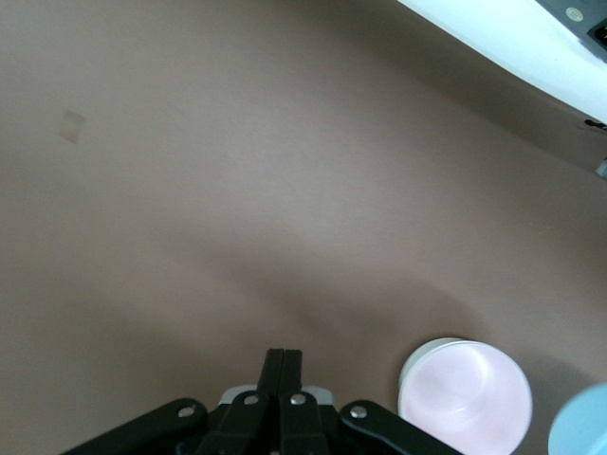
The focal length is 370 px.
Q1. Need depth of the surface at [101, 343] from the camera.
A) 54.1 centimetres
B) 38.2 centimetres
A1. B)

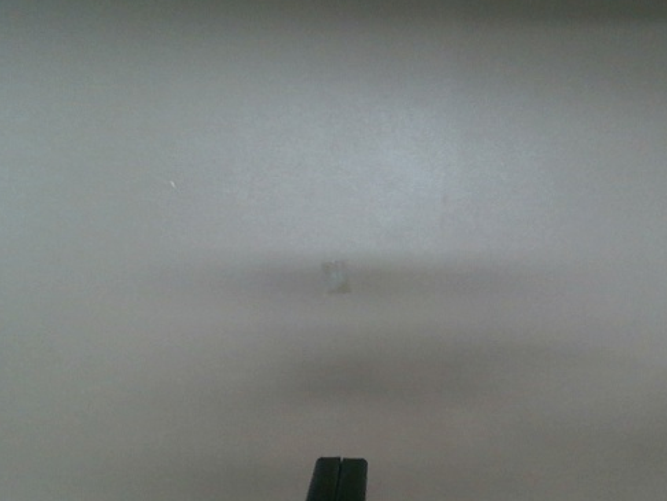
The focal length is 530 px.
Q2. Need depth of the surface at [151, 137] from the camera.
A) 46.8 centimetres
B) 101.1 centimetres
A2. A)

